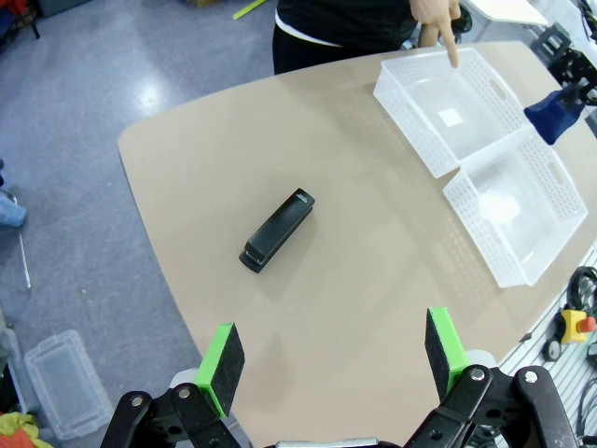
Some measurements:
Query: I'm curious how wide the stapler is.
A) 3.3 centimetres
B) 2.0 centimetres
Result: A) 3.3 centimetres
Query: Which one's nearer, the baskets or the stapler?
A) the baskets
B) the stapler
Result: B) the stapler
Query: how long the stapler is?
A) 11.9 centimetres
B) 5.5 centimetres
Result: A) 11.9 centimetres
